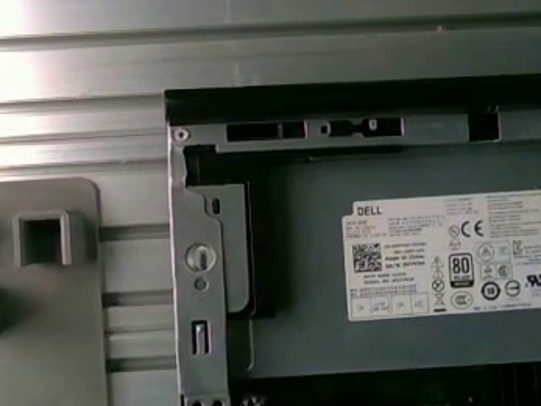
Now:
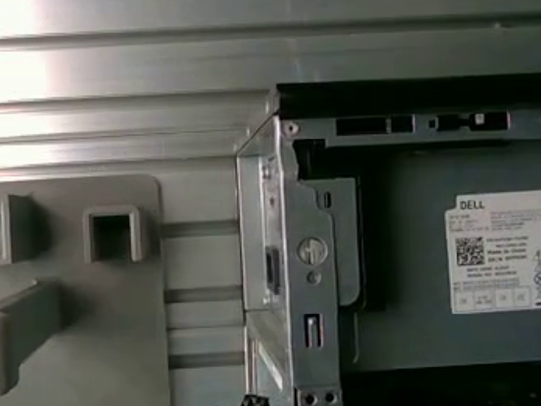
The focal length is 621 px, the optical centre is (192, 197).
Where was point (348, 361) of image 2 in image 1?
[241, 368]
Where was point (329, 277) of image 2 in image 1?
[217, 284]
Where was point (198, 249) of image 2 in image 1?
[138, 252]
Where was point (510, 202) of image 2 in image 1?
[408, 208]
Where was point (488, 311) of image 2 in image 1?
[385, 318]
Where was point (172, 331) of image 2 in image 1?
[110, 335]
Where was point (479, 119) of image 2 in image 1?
[372, 125]
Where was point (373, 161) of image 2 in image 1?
[271, 167]
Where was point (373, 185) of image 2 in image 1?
[266, 191]
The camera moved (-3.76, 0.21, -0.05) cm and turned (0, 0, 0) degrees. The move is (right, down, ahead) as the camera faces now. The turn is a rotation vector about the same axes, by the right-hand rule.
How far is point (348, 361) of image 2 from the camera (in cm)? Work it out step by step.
Match in image 1: (241, 368)
Lens distortion: small
With the camera's turn undone = (241, 368) rotated by (0, 0, 0) degrees = (241, 368)
Parallax in x = 241 - 348 = -107 px
Pixels from centre = 241 - 192 = 49 px
Depth = (focal length · move right - pixels from centre · move ahead) / parallax = (621 · (-3.76) - 49 · (-0.05)) / (-107) = (-2334.96 - (-2.45)) / (-107) = -2332.51 / (-107) = 21.8 cm
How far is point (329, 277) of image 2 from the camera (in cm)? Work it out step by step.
Match in image 1: (217, 284)
Lens distortion: small
With the camera's turn undone = (217, 284) rotated by (0, 0, 0) degrees = (217, 284)
Parallax in x = 217 - 329 = -112 px
Pixels from centre = 217 - 192 = 25 px
Depth = (focal length · move right - pixels from centre · move ahead) / parallax = (621 · (-3.76) - 25 · (-0.05)) / (-112) = (-2334.96 - (-1.25)) / (-112) = -2333.71 / (-112) = 20.8 cm
